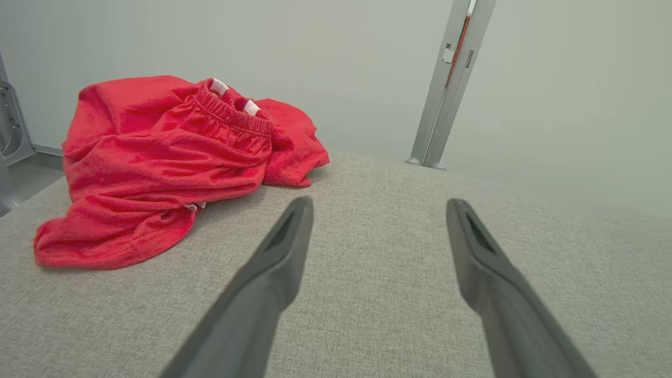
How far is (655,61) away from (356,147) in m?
0.66

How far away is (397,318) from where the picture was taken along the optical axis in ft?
0.78

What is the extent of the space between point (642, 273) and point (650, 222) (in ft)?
0.58

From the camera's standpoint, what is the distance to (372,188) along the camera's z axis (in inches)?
15.07

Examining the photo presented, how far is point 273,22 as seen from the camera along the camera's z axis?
2.240ft

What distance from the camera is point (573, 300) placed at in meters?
0.27

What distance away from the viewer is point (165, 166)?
0.908 ft

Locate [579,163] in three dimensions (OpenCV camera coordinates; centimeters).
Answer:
(57.6, -6.1, 73.1)

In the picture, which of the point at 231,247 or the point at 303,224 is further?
the point at 231,247

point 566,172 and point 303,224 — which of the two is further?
point 566,172

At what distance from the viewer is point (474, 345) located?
22.4 centimetres

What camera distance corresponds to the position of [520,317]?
6.3 centimetres

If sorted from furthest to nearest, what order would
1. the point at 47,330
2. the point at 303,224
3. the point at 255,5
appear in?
the point at 255,5 > the point at 47,330 > the point at 303,224

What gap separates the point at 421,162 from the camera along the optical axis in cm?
79.2

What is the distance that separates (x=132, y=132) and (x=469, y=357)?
12.86 inches

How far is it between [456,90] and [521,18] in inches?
7.00

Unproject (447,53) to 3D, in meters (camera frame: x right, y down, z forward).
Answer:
(0.229, -0.279, 0.663)

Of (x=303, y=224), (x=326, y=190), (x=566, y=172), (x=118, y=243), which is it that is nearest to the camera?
(x=303, y=224)

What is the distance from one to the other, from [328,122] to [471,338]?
61.4 centimetres

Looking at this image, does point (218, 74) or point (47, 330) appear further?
point (218, 74)

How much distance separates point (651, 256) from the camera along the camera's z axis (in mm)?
341

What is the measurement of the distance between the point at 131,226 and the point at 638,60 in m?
0.89

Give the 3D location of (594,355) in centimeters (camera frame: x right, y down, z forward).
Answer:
(19.3, 12.5, 22.5)
